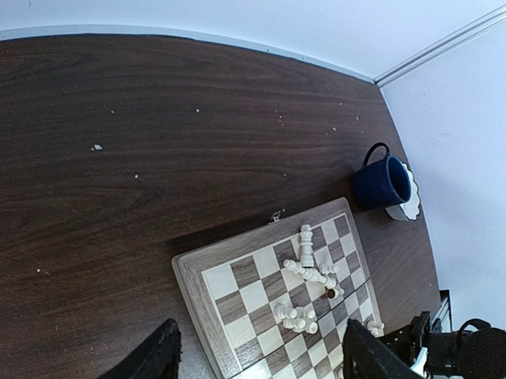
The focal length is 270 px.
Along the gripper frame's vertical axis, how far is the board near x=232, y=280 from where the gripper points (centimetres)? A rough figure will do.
11 down
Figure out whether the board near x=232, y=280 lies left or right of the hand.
left
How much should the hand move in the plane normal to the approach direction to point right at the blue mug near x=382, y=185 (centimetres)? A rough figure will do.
20 to the right, 7 down
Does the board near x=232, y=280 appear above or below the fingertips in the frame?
Above.
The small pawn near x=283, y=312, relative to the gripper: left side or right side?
right
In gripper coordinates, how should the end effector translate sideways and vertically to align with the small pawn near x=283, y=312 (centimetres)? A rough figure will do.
3 to the right, 16 down
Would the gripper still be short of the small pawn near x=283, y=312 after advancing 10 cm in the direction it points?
Yes.
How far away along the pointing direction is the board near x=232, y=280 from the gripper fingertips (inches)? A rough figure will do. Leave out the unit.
6
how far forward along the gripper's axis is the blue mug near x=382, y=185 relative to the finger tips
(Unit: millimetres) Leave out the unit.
329
